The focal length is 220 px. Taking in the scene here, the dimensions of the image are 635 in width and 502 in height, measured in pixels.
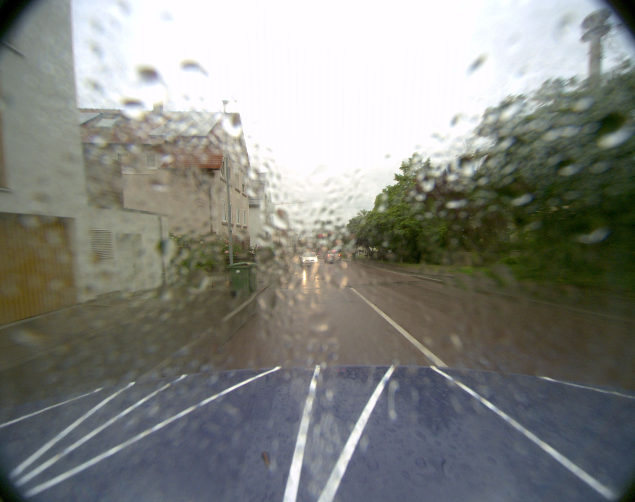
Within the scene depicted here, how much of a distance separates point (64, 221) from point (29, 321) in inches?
92.0

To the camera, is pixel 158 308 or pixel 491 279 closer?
pixel 158 308

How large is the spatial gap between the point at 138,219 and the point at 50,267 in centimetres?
317

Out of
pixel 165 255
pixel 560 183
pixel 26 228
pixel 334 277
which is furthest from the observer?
pixel 334 277

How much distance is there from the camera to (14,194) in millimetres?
4530

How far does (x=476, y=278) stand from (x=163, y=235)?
45.2ft

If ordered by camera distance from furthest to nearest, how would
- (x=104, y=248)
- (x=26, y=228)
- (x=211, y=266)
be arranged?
(x=211, y=266) → (x=104, y=248) → (x=26, y=228)

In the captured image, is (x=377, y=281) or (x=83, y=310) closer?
(x=83, y=310)

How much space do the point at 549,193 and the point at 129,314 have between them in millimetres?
11456

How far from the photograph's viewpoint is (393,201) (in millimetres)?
25441

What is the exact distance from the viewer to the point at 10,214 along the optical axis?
4488 millimetres

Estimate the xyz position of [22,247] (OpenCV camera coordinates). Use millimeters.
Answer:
(-6448, -135, 4857)

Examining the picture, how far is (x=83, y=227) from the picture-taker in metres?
5.95

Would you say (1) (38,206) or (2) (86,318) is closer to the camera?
(1) (38,206)

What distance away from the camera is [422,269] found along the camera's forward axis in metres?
15.8

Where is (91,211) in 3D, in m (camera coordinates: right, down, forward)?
(-6.58, -1.21, 6.46)

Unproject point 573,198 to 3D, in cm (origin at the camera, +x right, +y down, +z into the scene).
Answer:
(606, -130, 531)

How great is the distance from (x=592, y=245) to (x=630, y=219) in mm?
2065

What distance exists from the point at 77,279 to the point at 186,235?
27.4 ft

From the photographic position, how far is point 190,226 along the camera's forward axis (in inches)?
542

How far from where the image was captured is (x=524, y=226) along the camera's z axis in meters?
8.98

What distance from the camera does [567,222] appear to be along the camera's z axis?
7279mm

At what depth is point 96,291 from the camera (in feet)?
20.7
